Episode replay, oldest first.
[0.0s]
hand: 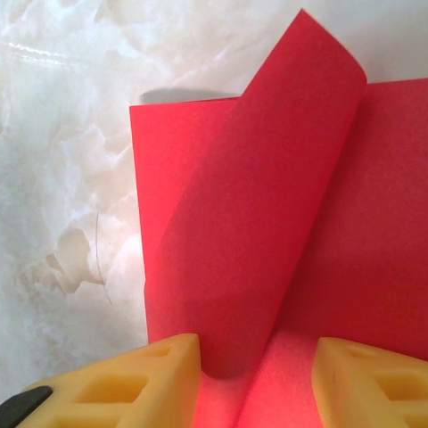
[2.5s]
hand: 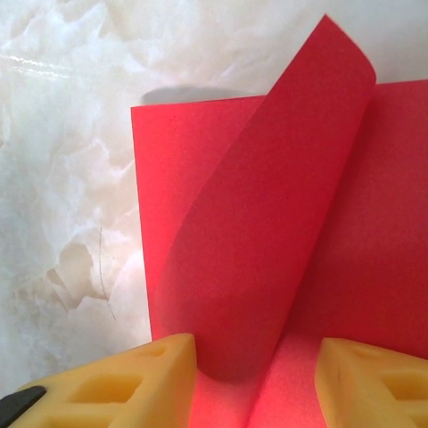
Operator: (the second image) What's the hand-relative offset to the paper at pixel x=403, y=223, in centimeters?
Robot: 3.0 cm right, then 3.9 cm up, then 0.3 cm back
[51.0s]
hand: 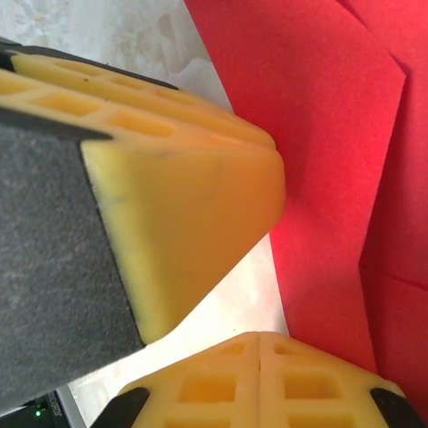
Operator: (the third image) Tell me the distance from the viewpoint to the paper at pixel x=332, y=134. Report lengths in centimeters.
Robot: 7.2 cm
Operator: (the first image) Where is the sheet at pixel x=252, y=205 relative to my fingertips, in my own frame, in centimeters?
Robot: 0.2 cm left, then 3.8 cm up, then 0.9 cm forward
